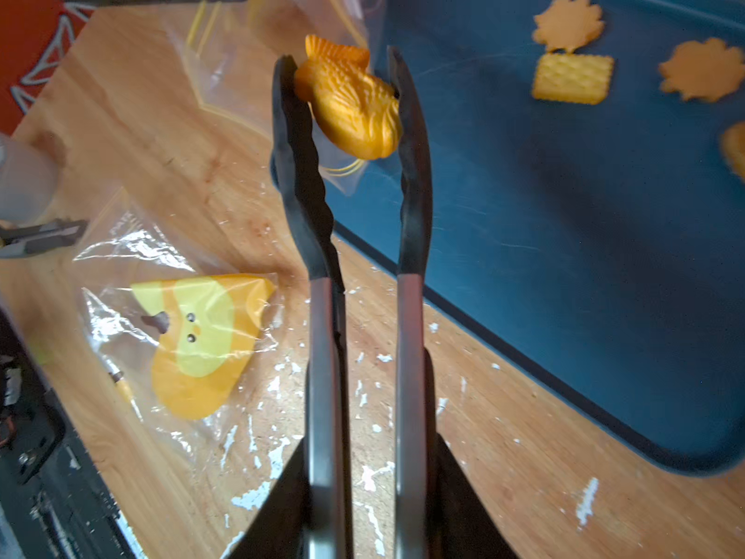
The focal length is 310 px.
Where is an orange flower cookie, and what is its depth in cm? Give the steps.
Location: (706, 71)
Endpoints: (703, 42), (708, 101)
Span in the image = sqrt((708 - 703)^2 + (101 - 42)^2) = 59 px
Real span ≈ 3.9 cm
Depth = focal length * real span / span in the image = 310 * 3.9 / 59 = 20.5 cm
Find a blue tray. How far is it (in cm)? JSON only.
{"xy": [638, 280], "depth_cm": 20.8}
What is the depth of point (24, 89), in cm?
44.2
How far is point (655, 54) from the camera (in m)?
0.225
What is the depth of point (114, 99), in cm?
38.5
